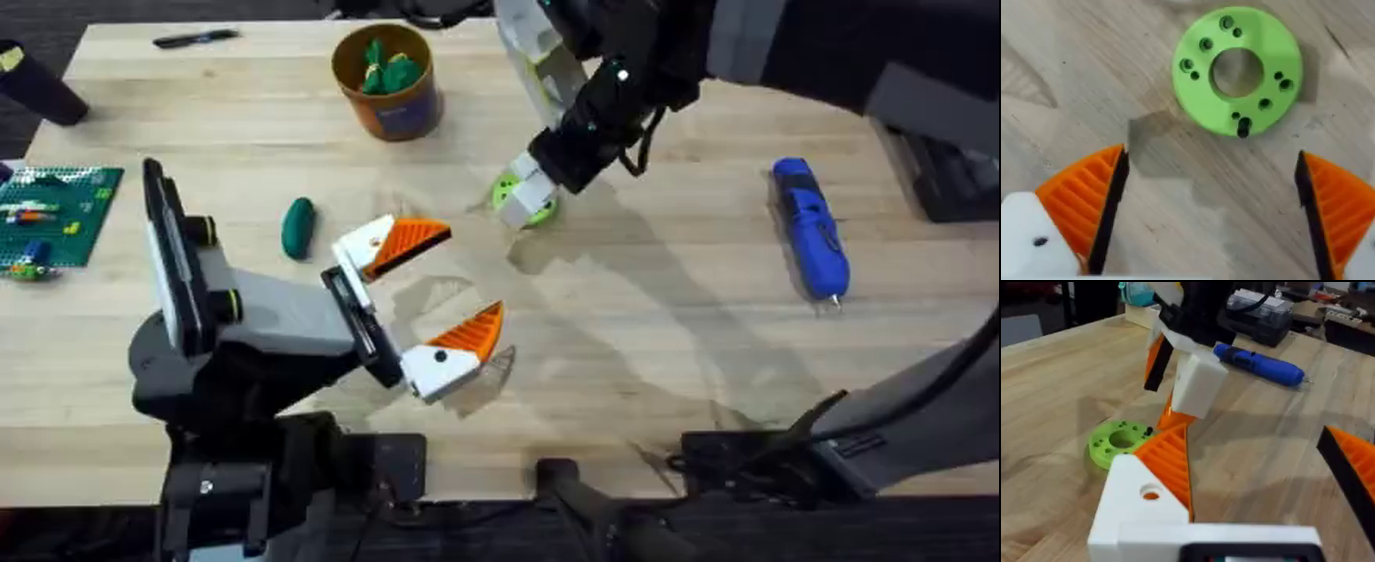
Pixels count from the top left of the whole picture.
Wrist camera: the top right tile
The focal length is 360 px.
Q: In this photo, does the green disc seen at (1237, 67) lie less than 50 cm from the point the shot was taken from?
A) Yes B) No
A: A)
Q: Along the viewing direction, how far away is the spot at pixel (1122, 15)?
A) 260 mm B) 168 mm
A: A)
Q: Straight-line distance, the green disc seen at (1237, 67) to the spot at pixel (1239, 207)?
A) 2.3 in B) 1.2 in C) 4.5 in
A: C)
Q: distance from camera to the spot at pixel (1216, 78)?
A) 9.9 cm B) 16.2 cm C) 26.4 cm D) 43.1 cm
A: C)
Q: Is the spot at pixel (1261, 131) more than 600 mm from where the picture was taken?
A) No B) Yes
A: A)
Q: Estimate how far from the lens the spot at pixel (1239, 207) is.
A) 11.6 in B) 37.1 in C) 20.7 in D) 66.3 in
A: A)
